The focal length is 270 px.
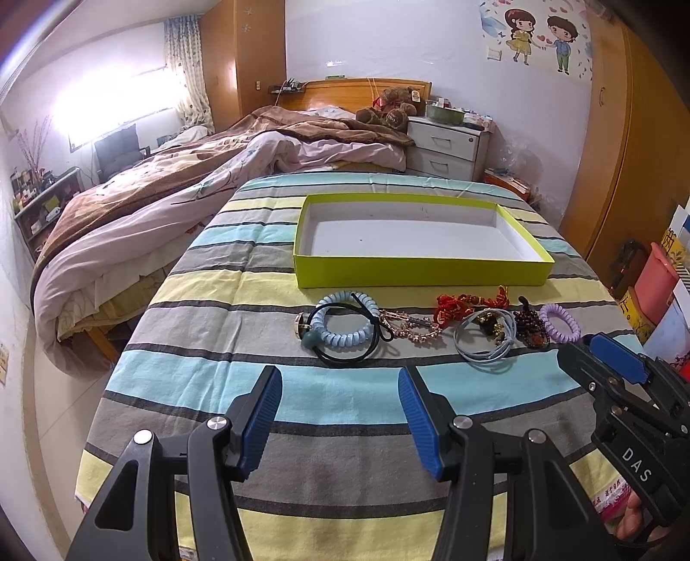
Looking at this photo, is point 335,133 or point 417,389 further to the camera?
point 335,133

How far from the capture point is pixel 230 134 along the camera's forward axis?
1.66 metres

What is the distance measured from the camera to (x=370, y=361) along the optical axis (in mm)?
185

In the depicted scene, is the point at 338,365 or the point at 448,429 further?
the point at 338,365

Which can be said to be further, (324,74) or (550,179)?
(324,74)

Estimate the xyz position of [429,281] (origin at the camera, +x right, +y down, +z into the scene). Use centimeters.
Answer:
(8.1, -1.9, 23.6)

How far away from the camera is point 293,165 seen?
876mm

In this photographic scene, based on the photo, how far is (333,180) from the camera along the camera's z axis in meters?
0.46

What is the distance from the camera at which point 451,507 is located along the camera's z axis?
0.05 metres

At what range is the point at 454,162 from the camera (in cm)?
114.8

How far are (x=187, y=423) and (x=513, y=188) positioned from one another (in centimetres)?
168.5

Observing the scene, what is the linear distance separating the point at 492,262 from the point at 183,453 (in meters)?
0.26

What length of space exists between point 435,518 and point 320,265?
0.668 feet

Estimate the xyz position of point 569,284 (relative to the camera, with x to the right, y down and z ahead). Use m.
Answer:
(0.294, -0.023, 0.249)

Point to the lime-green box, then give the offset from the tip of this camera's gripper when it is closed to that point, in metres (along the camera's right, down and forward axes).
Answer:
[423,269], offset (0.072, -0.064, 0.094)

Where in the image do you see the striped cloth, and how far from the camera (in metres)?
[345,401], 0.161 metres

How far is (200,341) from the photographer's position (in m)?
0.19

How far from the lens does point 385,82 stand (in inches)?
54.11

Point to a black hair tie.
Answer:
(367,340)

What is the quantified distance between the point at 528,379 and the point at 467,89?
185.2 cm
